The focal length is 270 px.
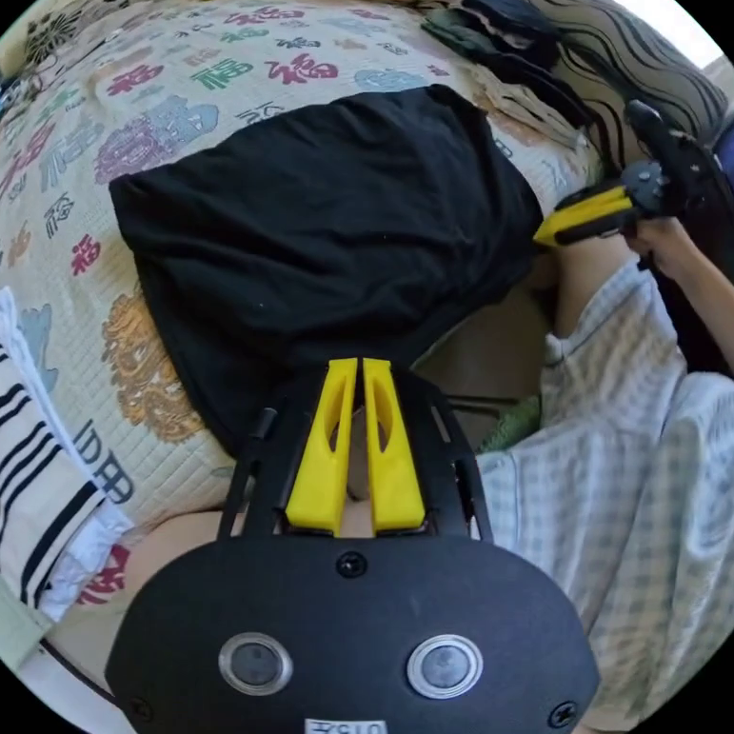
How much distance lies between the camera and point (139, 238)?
178 mm

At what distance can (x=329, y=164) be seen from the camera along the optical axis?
23.5 centimetres

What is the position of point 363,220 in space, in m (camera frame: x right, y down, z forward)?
(-0.003, -0.149, 0.247)

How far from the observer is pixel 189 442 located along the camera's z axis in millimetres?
202

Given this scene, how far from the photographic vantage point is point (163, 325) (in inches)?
7.78

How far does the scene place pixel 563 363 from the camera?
28.9 cm

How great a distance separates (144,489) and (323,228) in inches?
12.25

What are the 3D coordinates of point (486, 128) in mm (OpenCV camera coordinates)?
(190, -366, 284)

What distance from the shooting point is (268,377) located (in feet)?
0.741

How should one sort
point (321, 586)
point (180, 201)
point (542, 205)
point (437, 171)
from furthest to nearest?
1. point (542, 205)
2. point (437, 171)
3. point (180, 201)
4. point (321, 586)

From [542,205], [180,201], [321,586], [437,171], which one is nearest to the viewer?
[321,586]

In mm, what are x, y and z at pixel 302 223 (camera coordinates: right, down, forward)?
(-62, -137, 228)

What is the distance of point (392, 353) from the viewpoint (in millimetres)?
267

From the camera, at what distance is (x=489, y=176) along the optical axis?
29.1 centimetres

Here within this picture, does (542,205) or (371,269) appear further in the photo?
(542,205)

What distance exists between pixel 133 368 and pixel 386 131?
1.264ft

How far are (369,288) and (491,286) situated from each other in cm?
16.8

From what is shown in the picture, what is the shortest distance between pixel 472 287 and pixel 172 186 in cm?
34.8

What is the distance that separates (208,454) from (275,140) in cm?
32.8

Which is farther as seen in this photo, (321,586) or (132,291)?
(132,291)

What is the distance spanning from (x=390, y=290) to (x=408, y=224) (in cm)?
8.1

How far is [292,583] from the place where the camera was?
43 millimetres

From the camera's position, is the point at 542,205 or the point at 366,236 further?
the point at 542,205
